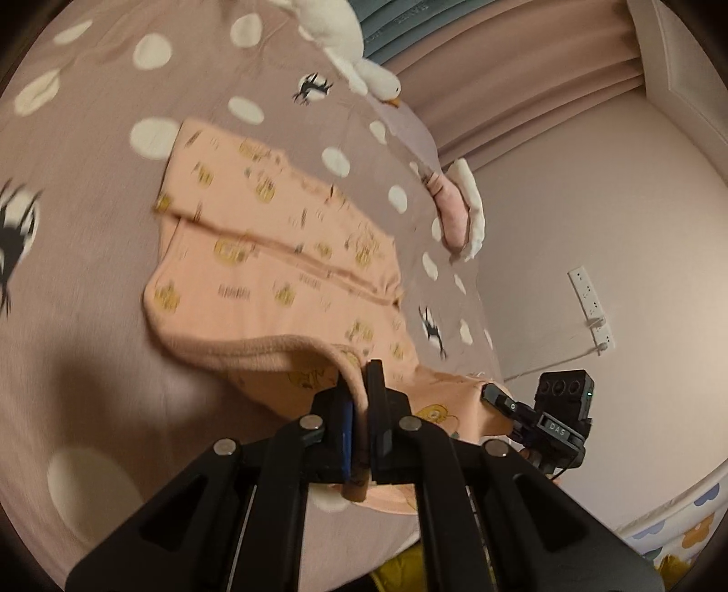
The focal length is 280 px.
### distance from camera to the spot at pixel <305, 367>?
about 11.3 centimetres

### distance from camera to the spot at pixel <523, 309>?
about 114.5 centimetres

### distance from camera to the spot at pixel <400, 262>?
about 52.1 centimetres

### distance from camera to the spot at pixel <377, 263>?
about 44.1 centimetres

